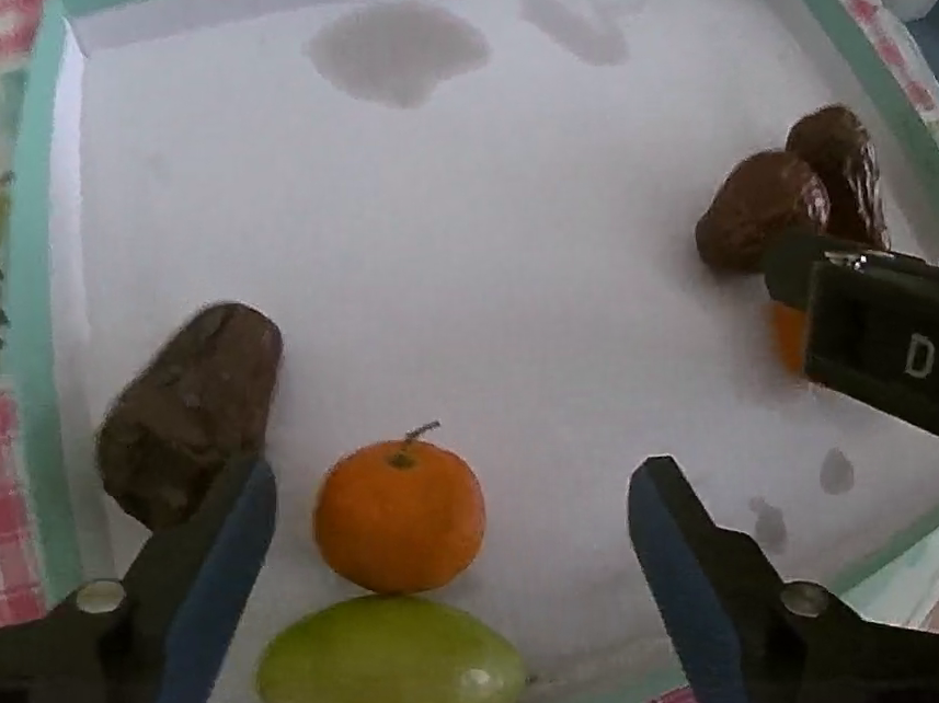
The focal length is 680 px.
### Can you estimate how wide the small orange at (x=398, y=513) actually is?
0.037 m

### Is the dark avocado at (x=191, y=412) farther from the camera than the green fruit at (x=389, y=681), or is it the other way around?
the dark avocado

